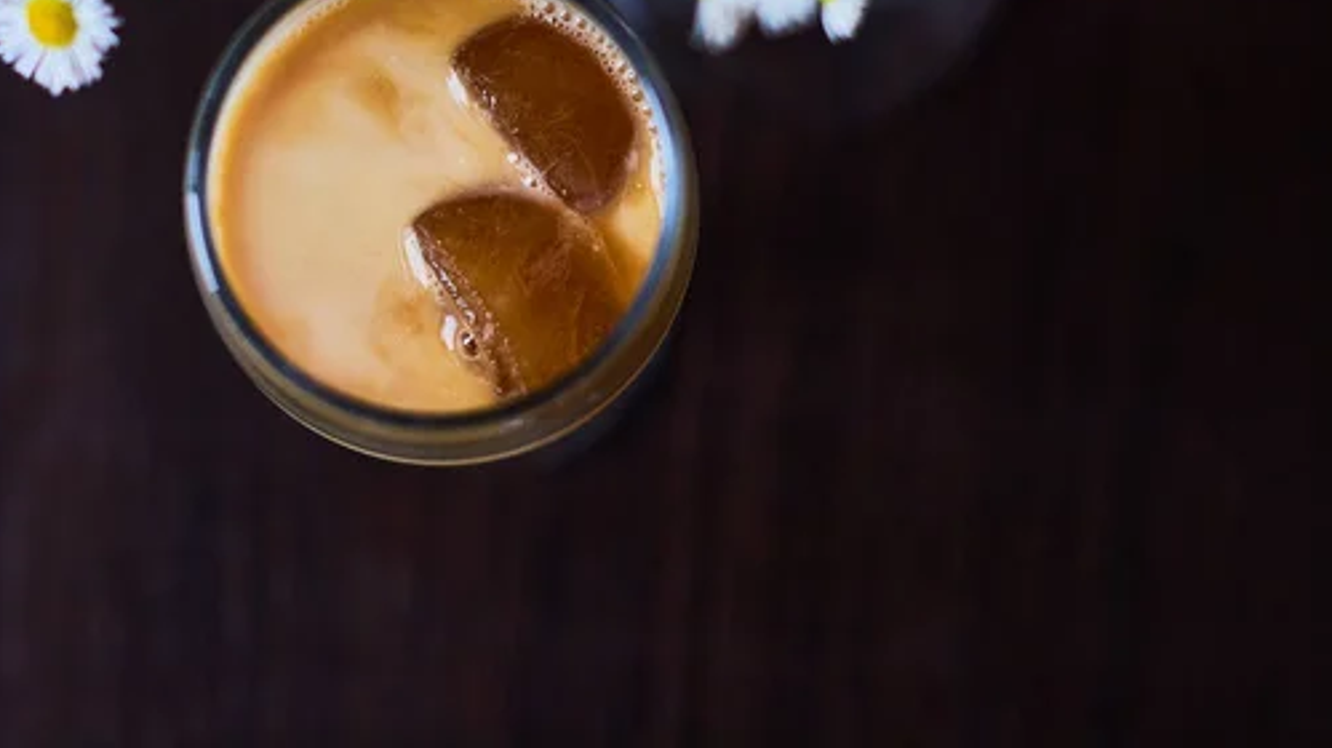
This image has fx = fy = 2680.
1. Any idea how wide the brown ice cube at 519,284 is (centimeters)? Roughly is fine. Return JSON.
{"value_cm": 3}
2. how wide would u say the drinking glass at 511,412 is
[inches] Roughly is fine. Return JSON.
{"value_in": 3}
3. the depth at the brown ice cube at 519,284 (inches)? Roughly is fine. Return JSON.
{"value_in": 16}
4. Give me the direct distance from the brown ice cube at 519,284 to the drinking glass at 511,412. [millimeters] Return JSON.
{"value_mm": 30}
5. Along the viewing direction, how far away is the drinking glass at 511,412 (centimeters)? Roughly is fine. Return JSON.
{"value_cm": 37}
